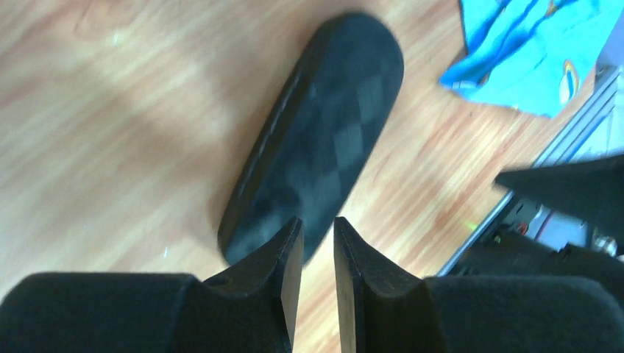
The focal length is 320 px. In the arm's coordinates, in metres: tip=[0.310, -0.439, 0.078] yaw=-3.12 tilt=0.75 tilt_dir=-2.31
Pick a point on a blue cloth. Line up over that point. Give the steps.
Blue cloth: at (536, 40)
Spot straight below the gripper: (291, 200)
Gap right in the picture: about 0.238 m
Gap up in the picture: about 0.091 m
Picture right, in the arm's axes = (cos(yaw), sin(yaw)) = (cos(-3.12), sin(-3.12)) = (-1.000, -0.022)
Picture up, in the arm's axes = (-sin(yaw), cos(yaw)) = (0.022, -1.000)
Move = gap right * picture right + gap up * picture up = 0.238 * (-1.000, -0.022) + 0.091 * (0.022, -1.000) = (-0.236, -0.096) m
Target = tip + move = (0.310, -0.439) + (-0.236, -0.096) = (0.074, -0.535) m
Length of the move = sqrt((-0.236)^2 + (-0.096)^2) = 0.255 m
Lined up before moving (within 0.02 m)? 0.255 >= 0.02, so no
